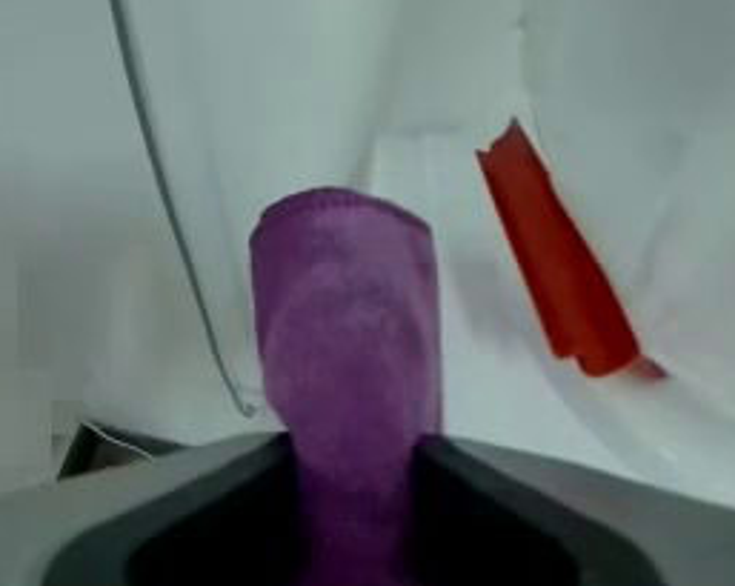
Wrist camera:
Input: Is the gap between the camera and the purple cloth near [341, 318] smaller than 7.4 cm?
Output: No.
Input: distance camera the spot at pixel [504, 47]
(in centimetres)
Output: It's 20.5 cm away.
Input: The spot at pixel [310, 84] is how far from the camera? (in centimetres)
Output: 23.4 cm from the camera.
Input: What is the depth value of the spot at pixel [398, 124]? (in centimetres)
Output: Roughly 25.2 cm.
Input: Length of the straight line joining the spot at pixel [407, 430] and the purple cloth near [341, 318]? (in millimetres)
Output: Just about 31 mm.
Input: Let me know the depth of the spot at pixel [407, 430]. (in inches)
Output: Around 4.0 in.
